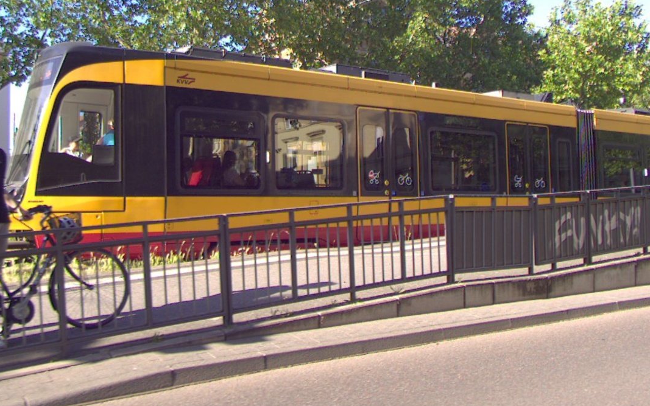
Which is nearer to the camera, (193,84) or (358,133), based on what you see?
(193,84)

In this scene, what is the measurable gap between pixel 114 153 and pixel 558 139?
1063 cm

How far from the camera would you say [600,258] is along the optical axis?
8659mm

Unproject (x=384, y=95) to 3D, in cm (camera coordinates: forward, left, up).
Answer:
(1141, -109, 195)

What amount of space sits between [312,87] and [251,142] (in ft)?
5.14

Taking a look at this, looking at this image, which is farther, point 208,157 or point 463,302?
point 208,157

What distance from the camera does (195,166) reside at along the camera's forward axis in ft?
30.1

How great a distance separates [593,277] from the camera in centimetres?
850

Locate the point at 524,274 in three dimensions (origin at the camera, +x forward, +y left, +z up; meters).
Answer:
(7.58, -2.36, -0.83)

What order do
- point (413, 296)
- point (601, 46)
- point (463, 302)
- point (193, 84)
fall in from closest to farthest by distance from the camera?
point (413, 296)
point (463, 302)
point (193, 84)
point (601, 46)

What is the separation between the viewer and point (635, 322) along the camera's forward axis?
22.9 feet

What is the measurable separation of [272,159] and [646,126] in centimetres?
1173

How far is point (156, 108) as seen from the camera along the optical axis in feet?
28.2

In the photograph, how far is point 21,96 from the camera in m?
7.68

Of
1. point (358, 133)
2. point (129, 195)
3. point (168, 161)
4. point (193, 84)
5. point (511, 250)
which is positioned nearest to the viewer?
point (511, 250)

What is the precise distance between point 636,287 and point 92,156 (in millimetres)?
7559

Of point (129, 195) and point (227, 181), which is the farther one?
point (227, 181)

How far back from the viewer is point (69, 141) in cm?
826

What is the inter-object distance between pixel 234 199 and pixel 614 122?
11.2 meters

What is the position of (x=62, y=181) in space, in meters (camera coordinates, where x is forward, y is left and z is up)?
(7.88, 3.61, 0.28)

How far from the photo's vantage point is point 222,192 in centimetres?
930

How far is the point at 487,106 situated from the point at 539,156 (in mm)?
1820

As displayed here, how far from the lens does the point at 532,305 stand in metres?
7.18
